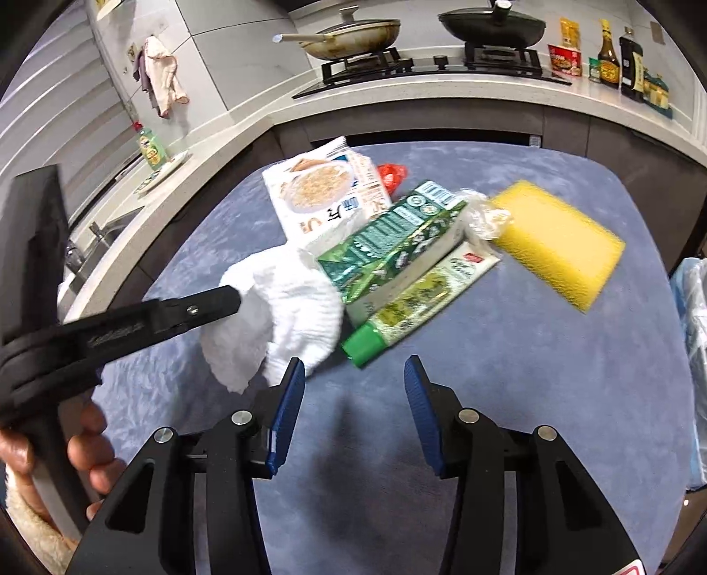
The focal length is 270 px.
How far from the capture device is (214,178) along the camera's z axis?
497mm

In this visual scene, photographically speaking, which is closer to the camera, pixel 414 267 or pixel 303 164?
pixel 414 267

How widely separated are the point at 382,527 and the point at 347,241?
18.3 centimetres

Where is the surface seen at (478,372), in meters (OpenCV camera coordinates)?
(0.078, 0.047, 0.157)

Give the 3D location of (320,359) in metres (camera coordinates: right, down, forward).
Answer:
(-0.022, 0.038, 0.167)

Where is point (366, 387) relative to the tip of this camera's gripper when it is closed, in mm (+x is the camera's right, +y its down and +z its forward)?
(7, 22, 45)

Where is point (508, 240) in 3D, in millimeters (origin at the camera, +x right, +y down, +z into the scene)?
(121, -45, 189)

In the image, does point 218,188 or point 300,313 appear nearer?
point 300,313

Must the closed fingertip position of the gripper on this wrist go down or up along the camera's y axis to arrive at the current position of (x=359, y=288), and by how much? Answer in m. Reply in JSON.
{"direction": "up", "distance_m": 0.042}

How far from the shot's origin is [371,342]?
0.17 metres

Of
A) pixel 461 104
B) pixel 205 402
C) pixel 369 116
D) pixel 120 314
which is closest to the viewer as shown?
pixel 120 314

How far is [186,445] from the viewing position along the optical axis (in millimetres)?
66

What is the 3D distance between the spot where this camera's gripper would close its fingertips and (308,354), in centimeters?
4.8

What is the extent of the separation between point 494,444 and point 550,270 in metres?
0.16

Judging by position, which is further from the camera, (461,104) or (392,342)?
(461,104)

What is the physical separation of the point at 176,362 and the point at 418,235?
266 mm

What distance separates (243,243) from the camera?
1.092 ft

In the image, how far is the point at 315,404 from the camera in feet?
0.58

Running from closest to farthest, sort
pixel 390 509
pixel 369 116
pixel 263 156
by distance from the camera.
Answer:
1. pixel 390 509
2. pixel 369 116
3. pixel 263 156

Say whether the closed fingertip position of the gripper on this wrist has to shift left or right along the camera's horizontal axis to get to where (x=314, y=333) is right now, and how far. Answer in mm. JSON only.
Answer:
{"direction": "left", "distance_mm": 25}

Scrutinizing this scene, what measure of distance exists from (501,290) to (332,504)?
18.8cm

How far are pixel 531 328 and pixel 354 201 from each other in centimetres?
17.1

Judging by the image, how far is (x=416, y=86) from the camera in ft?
1.44

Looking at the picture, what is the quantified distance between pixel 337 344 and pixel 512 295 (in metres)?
0.14

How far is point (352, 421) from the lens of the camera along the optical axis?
162 mm

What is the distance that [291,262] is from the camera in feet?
0.51

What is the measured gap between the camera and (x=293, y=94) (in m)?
0.71
